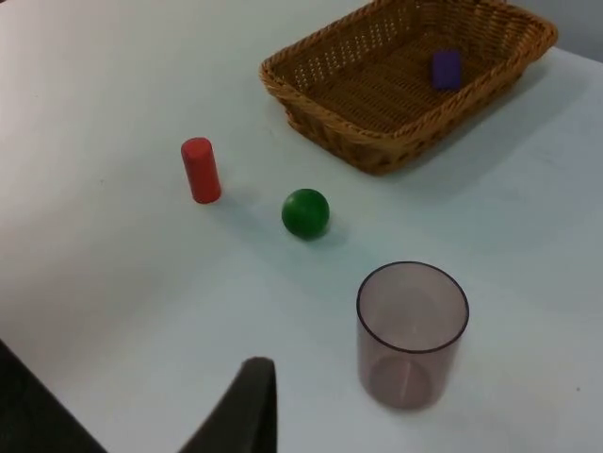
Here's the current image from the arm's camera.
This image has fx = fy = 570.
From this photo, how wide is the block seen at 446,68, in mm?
35 millimetres
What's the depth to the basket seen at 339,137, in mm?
565 millimetres
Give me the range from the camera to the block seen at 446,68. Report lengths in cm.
65.9 centimetres
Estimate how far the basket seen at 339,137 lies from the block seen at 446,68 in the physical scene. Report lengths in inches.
7.3 inches
